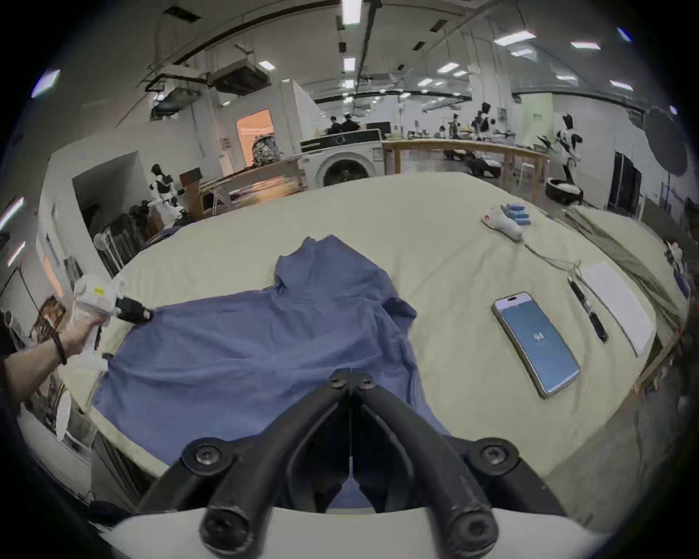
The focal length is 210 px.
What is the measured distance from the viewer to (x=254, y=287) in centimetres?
38.0

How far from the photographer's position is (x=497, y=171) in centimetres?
300.8

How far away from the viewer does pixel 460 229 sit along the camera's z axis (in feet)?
1.401

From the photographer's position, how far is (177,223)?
2.797m

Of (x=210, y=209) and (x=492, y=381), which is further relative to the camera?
(x=210, y=209)

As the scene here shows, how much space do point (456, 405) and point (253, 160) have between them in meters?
2.030

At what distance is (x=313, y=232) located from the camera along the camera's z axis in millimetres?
538

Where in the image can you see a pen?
(588,308)

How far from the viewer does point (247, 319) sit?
0.310 m

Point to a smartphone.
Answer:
(537, 343)

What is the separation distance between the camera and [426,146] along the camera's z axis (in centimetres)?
127.1

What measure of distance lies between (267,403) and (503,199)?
0.850 m

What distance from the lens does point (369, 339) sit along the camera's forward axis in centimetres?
23.1

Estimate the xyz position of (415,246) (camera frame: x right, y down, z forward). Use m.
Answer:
(0.133, -0.067, 0.400)

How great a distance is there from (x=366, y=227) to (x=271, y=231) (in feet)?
0.988

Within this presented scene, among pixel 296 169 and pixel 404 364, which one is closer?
pixel 404 364

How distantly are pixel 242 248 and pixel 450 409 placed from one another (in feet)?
1.985

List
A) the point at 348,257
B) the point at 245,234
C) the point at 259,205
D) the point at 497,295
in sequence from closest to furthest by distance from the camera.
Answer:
the point at 497,295 → the point at 348,257 → the point at 245,234 → the point at 259,205

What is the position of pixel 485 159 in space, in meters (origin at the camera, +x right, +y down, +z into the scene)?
(2.626, -2.307, 2.984)
